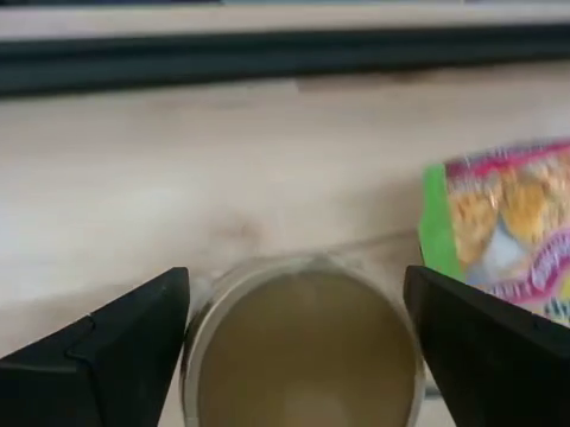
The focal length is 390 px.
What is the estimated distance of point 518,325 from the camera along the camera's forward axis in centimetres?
7.1

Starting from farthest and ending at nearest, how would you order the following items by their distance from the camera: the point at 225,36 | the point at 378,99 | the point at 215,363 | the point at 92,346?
the point at 378,99 > the point at 225,36 > the point at 215,363 > the point at 92,346

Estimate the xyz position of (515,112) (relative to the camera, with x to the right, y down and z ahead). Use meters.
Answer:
(0.151, -0.067, 0.257)

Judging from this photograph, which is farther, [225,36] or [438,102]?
[438,102]

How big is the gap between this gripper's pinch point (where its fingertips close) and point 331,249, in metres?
0.10

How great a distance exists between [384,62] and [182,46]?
0.11m

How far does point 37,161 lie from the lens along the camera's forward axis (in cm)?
17.3

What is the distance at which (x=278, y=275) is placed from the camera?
0.09 meters

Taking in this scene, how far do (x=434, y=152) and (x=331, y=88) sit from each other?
0.07 metres

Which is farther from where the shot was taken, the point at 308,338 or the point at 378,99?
the point at 378,99

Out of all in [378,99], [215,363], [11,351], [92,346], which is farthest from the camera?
[378,99]

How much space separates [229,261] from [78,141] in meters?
0.09

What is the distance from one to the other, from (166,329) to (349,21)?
0.20 m

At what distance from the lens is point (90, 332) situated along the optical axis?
0.212 ft

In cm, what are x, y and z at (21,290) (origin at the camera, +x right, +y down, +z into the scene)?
(-11.8, 3.4, 16.5)

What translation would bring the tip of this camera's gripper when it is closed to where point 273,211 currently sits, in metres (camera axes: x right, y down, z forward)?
(-0.012, -0.021, 0.093)

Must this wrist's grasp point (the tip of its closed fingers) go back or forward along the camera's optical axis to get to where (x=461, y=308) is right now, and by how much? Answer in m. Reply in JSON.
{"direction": "back", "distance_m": 0.027}

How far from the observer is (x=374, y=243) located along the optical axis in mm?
217

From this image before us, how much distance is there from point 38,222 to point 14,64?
0.07m

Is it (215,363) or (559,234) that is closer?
(215,363)

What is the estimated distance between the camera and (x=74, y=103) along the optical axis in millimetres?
181

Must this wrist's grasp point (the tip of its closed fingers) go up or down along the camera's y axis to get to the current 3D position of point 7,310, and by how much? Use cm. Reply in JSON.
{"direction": "down", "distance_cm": 2.3}

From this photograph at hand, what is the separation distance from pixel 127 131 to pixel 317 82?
10.7 cm

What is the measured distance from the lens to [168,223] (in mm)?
187

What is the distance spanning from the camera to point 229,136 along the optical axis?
0.657ft

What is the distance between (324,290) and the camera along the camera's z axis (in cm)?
9.5

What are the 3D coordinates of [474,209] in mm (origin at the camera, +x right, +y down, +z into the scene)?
(89, -2, 183)
